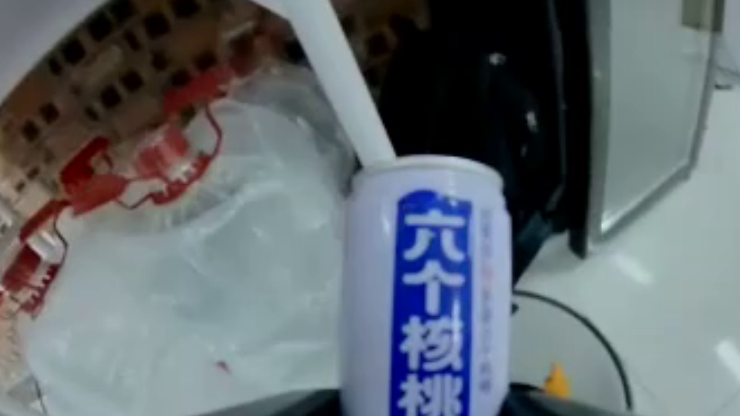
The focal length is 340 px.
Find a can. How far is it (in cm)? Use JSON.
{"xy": [425, 229], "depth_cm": 8.5}
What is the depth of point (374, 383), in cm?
8.1
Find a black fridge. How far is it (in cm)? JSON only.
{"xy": [535, 32], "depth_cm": 39.7}
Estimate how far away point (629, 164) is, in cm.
50.4
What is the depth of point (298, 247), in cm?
29.7
